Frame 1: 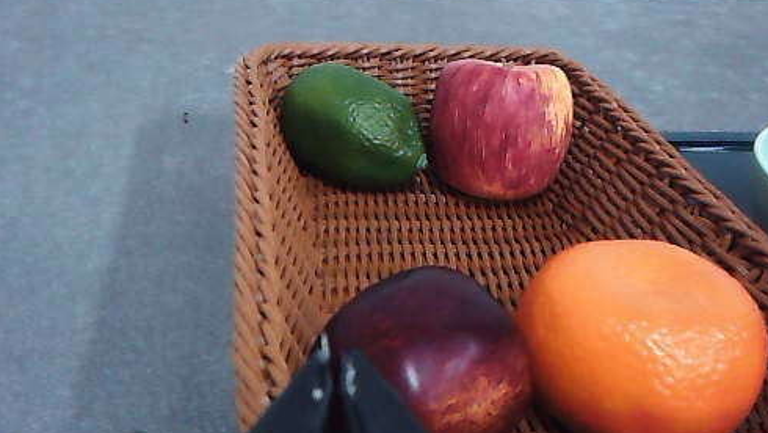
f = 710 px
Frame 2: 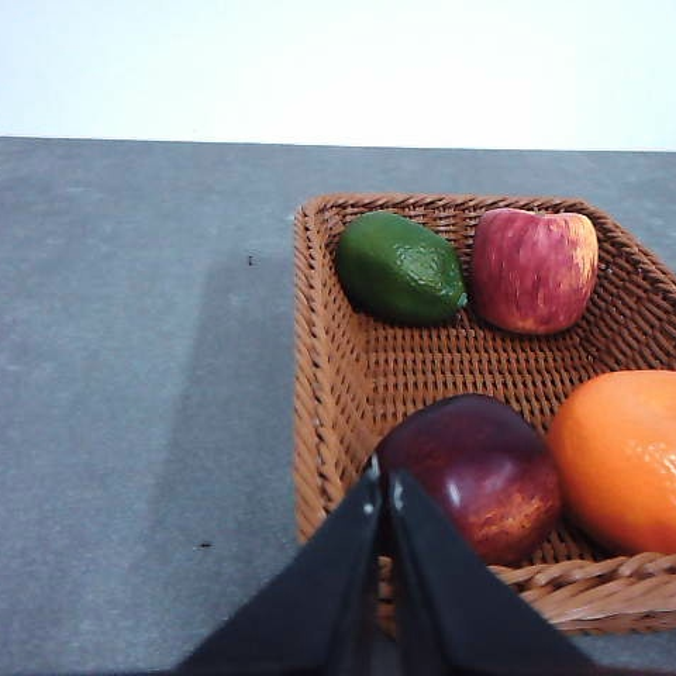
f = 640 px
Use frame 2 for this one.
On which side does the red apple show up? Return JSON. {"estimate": "right"}
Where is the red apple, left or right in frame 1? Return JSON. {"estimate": "right"}
